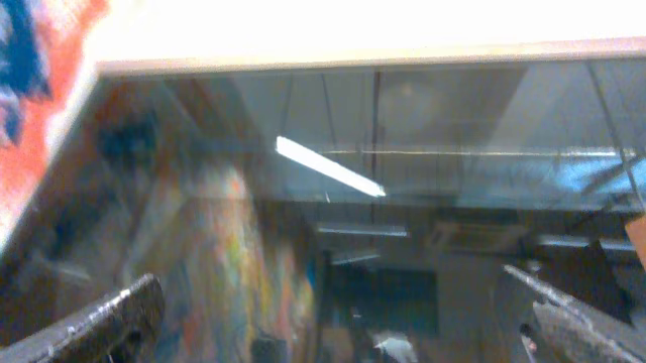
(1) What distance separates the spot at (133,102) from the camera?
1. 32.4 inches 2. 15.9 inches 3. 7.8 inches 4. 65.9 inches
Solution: 1
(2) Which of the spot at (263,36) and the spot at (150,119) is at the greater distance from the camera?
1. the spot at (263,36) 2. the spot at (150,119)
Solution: 2
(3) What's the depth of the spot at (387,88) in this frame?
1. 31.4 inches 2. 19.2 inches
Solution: 1
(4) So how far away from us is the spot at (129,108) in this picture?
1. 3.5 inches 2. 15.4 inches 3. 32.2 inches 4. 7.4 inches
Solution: 3
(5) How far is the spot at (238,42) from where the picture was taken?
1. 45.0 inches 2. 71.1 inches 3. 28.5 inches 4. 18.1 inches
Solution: 3
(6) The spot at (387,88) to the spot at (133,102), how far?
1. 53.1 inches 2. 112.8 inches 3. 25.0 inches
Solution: 3
